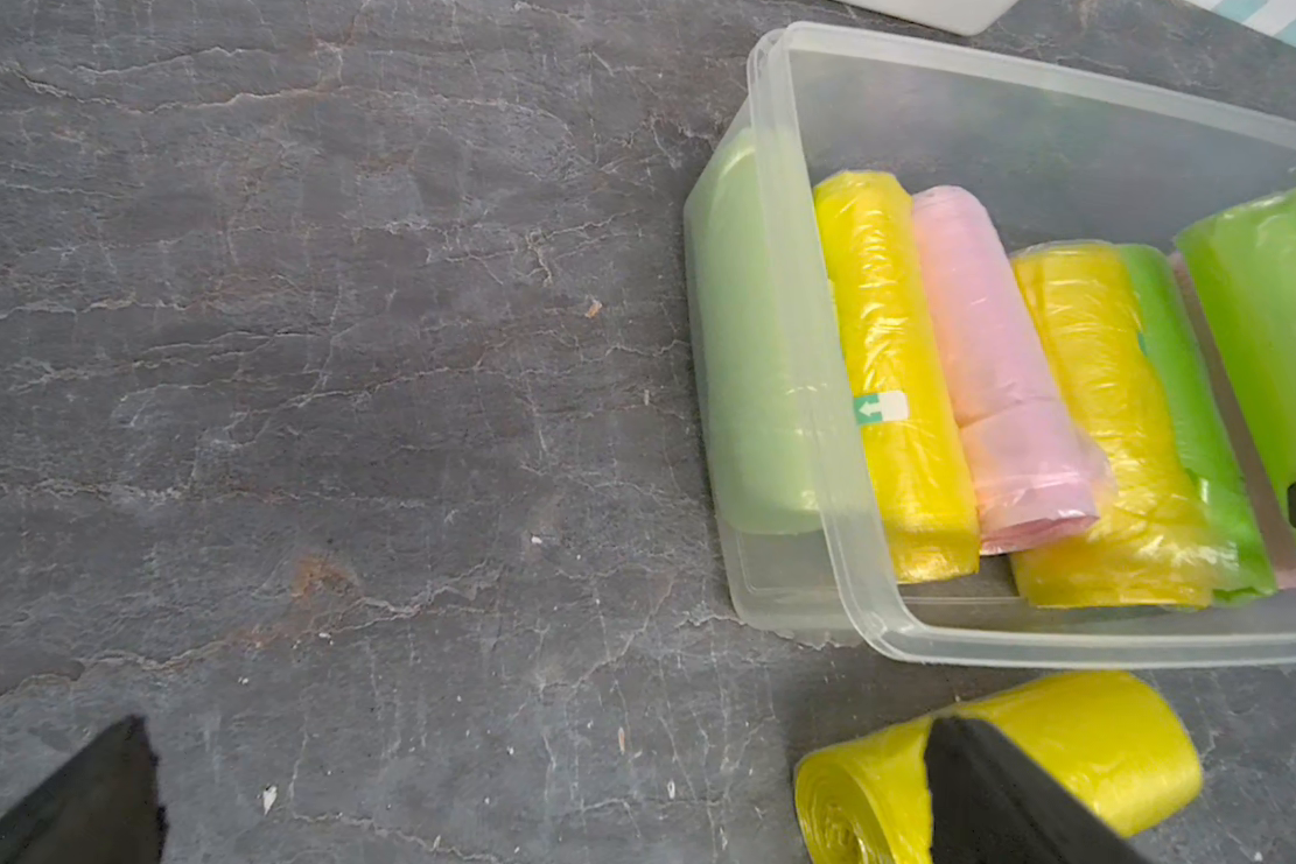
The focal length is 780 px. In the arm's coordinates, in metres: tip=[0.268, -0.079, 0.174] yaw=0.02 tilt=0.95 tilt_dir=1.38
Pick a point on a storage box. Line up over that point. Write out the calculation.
Storage box: at (1086, 159)
Going straight down, the gripper lands at: (384, 748)
Gap right in the picture ≈ 0.276 m
Gap up in the picture ≈ 0.215 m
Picture right, in the arm's axes = (cos(yaw), sin(yaw)) = (cos(0.02), sin(0.02)) = (1.000, 0.020)
Picture up, in the arm's axes = (-sin(yaw), cos(yaw)) = (-0.020, 1.000)
Move = gap right × picture right + gap up × picture up = 0.276 × (1.000, 0.020) + 0.215 × (-0.020, 1.000) = (0.272, 0.221) m
Goal = tip + move = (0.268, -0.079) + (0.272, 0.221) = (0.540, 0.142) m
Distance to move = √(0.272² + 0.221²) = 0.350 m
Lined up to begin with (within 0.02 m)? 0.350 ≥ 0.02, so no
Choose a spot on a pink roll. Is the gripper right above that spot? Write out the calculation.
Pink roll: at (1031, 459)
Going straight down, the gripper lands at: (384, 748)
Gap right in the picture ≈ 0.212 m
Gap up in the picture ≈ 0.085 m
Picture right, in the arm's axes = (cos(yaw), sin(yaw)) = (cos(0.02), sin(0.02)) = (1.000, 0.020)
Picture up, in the arm's axes = (-sin(yaw), cos(yaw)) = (-0.020, 1.000)
Move = gap right × picture right + gap up × picture up = 0.212 × (1.000, 0.020) + 0.085 × (-0.020, 1.000) = (0.210, 0.089) m
Goal = tip + move = (0.268, -0.079) + (0.210, 0.089) = (0.478, 0.010) m
Distance to move = √(0.210² + 0.089²) = 0.228 m
Lined up (within 0.02 m)? 0.228 ≥ 0.02, so no
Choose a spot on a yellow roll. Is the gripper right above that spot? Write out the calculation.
Yellow roll: at (915, 459)
Going straight down, the gripper lands at: (384, 748)
Gap right in the picture ≈ 0.171 m
Gap up in the picture ≈ 0.085 m
Picture right, in the arm's axes = (cos(yaw), sin(yaw)) = (cos(0.02), sin(0.02)) = (1.000, 0.020)
Picture up, in the arm's axes = (-sin(yaw), cos(yaw)) = (-0.020, 1.000)
Move = gap right × picture right + gap up × picture up = 0.171 × (1.000, 0.020) + 0.085 × (-0.020, 1.000) = (0.169, 0.088) m
Goal = tip + move = (0.268, -0.079) + (0.169, 0.088) = (0.437, 0.009) m
Distance to move = √(0.169² + 0.088²) = 0.191 m
Lined up (within 0.02 m)? 0.191 ≥ 0.02, so no
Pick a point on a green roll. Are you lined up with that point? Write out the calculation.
Green roll: at (1171, 348)
Going straight down, the gripper lands at: (384, 748)
Gap right in the picture ≈ 0.300 m
Gap up in the picture ≈ 0.136 m
Picture right, in the arm's axes = (cos(yaw), sin(yaw)) = (cos(0.02), sin(0.02)) = (1.000, 0.020)
Picture up, in the arm's axes = (-sin(yaw), cos(yaw)) = (-0.020, 1.000)
Move = gap right × picture right + gap up × picture up = 0.300 × (1.000, 0.020) + 0.136 × (-0.020, 1.000) = (0.297, 0.142) m
Goal = tip + move = (0.268, -0.079) + (0.297, 0.142) = (0.565, 0.063) m
Distance to move = √(0.297² + 0.142²) = 0.329 m
Lined up (within 0.02 m)? 0.329 ≥ 0.02, so no
